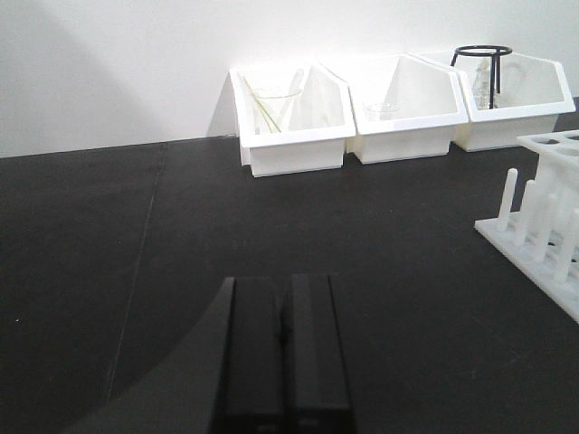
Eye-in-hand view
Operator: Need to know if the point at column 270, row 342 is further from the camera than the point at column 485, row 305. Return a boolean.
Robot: False
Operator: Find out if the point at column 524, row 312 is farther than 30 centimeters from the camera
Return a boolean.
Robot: True
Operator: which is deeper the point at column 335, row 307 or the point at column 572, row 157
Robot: point at column 572, row 157
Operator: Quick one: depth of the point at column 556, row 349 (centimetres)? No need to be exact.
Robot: 33
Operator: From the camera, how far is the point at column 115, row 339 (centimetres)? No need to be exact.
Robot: 36
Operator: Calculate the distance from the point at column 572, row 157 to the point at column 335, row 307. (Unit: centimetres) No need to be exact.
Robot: 37
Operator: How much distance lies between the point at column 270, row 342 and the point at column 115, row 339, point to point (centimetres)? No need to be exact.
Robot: 32
